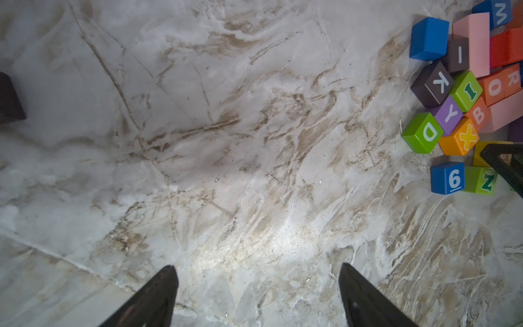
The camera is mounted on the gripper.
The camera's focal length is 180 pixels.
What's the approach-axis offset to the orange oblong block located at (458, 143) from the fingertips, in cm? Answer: Still 12.5 cm.
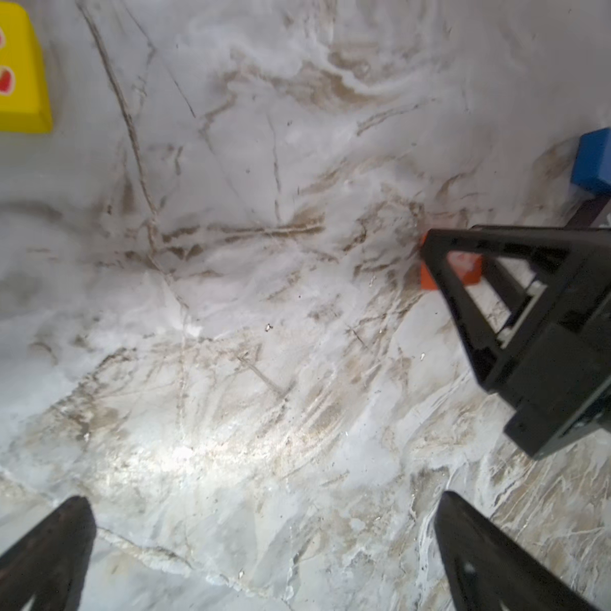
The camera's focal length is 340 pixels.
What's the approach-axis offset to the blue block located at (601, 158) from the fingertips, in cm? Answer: Still 17.4 cm.
